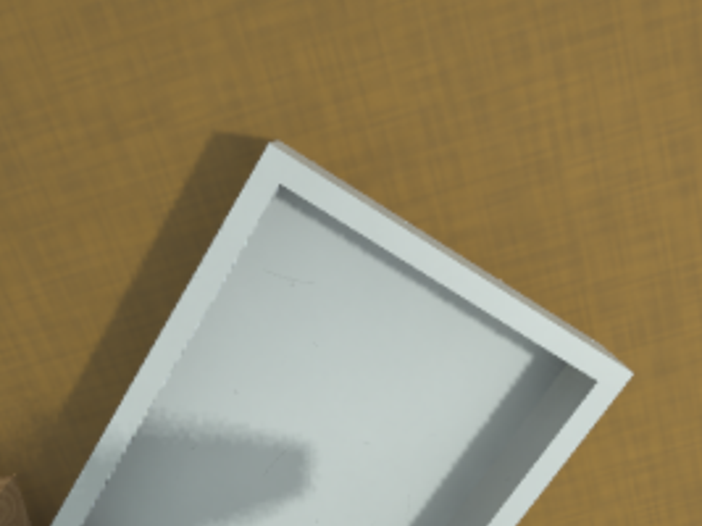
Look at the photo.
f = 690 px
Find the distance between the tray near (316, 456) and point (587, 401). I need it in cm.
7.1 cm
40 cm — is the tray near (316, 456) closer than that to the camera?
yes
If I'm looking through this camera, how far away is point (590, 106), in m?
0.167 m
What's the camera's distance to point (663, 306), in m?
0.176 m
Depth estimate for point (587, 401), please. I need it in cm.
15.9 cm
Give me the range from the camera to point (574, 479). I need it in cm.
18.6 cm
